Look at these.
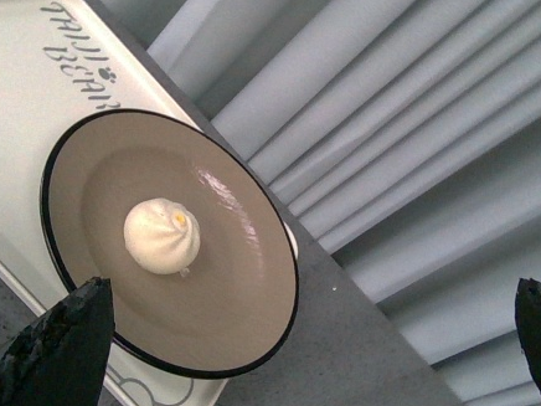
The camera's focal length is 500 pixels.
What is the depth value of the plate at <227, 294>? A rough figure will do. about 37 centimetres
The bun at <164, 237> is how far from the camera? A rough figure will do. about 33 centimetres
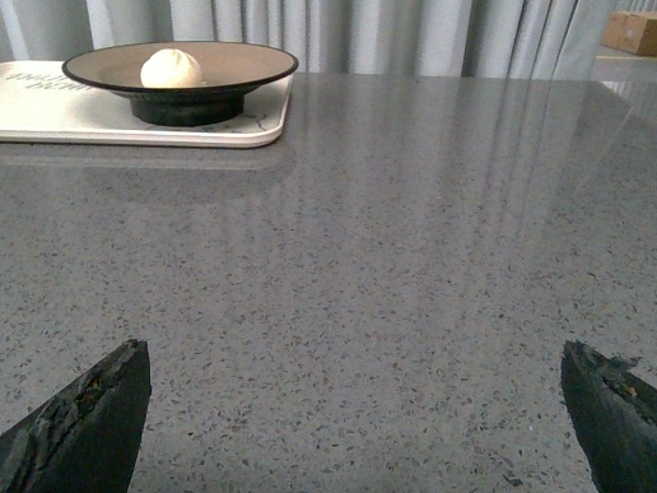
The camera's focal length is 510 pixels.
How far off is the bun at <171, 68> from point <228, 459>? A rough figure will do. about 38 centimetres
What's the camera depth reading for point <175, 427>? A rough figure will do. about 18 centimetres
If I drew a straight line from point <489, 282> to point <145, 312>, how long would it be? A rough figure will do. about 18 centimetres
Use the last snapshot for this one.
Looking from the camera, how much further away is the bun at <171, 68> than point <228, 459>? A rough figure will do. about 28 centimetres
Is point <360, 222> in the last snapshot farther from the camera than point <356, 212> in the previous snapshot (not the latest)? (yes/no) no
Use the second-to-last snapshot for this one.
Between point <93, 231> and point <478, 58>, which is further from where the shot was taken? point <478, 58>
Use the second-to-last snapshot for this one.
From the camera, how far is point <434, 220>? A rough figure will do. about 53 centimetres
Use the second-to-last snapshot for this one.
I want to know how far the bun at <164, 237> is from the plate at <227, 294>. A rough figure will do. about 8 centimetres
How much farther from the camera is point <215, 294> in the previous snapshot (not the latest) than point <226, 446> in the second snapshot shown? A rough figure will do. 19 centimetres
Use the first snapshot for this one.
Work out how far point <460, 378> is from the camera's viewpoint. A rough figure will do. about 61 centimetres
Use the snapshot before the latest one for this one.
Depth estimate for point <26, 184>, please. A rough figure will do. about 34 centimetres
